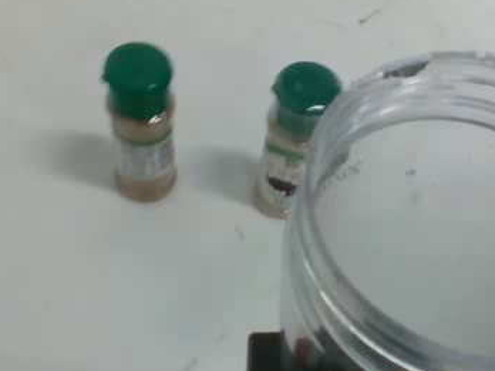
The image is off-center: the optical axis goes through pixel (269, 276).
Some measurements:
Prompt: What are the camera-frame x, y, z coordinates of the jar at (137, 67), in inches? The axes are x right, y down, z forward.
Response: [-2.7, -4.3, 17.8]

